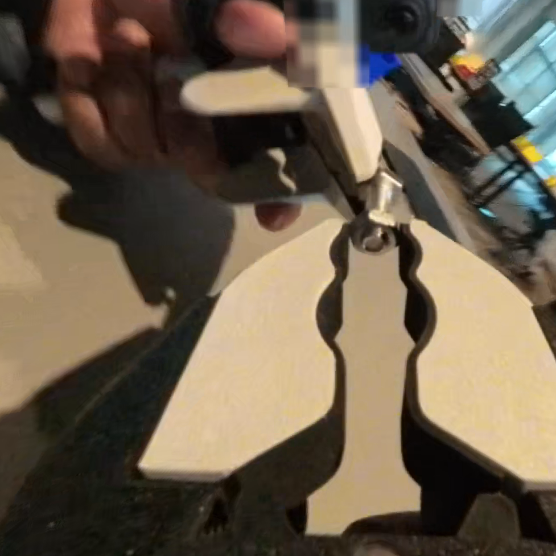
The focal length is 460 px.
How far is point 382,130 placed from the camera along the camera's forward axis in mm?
661

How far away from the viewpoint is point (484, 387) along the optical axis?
0.07 m

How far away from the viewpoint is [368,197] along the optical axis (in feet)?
0.46

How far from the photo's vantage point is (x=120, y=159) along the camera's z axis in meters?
0.21

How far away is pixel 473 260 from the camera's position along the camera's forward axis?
0.322 ft

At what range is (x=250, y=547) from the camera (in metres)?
0.05

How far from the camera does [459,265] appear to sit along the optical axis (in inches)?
3.84

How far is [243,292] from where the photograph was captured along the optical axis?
9.8cm

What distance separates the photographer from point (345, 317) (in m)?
0.30
